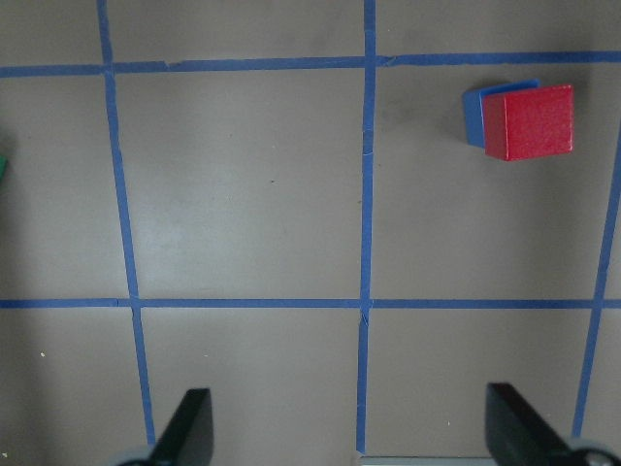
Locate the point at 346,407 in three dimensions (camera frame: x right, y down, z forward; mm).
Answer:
(38, 195, 506)

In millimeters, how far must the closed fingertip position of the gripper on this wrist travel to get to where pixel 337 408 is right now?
374

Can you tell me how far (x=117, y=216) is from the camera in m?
0.460

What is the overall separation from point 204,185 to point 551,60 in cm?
34.4

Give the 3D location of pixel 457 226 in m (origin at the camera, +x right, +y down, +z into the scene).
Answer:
(0.144, -0.006, 0.449)

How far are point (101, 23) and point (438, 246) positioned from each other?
15.09 inches

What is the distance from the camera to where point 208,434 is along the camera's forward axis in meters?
0.140

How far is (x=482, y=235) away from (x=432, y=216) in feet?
0.178

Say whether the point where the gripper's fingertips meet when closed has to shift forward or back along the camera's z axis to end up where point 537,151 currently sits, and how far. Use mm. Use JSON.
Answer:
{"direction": "forward", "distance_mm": 176}

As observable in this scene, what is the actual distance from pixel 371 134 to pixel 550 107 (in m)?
0.156

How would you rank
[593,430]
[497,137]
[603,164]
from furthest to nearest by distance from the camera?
1. [593,430]
2. [603,164]
3. [497,137]

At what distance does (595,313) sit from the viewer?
46.5 centimetres

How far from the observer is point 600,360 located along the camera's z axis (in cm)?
47.8

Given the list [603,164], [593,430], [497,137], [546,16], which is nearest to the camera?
[497,137]

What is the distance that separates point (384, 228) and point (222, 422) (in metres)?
0.291

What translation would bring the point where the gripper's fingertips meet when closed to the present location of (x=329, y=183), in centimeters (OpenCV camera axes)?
(0.5, -10.6, 28.3)

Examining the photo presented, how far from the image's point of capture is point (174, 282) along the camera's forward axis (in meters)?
0.476

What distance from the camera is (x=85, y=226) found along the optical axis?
1.524 ft

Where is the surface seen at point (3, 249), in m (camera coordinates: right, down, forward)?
(-0.327, 0.017, 0.475)

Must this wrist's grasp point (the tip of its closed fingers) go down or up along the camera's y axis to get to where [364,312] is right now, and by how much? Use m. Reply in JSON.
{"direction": "down", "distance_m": 0.026}

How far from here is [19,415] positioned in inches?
20.77

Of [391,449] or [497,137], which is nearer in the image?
[497,137]

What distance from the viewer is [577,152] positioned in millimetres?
426

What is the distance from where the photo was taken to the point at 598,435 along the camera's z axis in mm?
502

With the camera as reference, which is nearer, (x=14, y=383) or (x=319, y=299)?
(x=319, y=299)

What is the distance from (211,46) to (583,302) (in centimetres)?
44.7

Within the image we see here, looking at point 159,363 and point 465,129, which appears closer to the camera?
point 465,129
